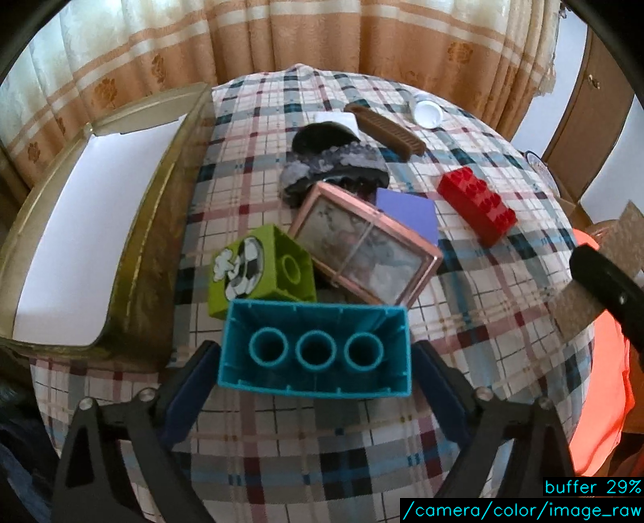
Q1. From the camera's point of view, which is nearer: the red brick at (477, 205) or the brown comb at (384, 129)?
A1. The red brick.

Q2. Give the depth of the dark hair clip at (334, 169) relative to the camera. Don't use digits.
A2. Fourteen centimetres.

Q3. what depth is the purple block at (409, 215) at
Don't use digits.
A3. Thirteen centimetres.

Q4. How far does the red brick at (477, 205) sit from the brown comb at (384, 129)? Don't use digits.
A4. Eleven centimetres.

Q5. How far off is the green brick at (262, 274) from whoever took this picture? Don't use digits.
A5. Nine centimetres.

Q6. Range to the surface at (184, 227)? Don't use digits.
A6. Fifteen centimetres.

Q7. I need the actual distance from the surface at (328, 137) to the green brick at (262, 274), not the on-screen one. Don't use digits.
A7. Ten centimetres.

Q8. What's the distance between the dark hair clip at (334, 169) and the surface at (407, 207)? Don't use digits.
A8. Five centimetres.

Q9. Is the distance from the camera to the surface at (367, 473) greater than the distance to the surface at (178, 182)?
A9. No.

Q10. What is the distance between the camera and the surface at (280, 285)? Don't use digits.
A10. Ten centimetres.

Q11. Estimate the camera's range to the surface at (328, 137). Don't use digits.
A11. Fourteen centimetres.

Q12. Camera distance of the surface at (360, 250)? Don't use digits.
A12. Eleven centimetres.

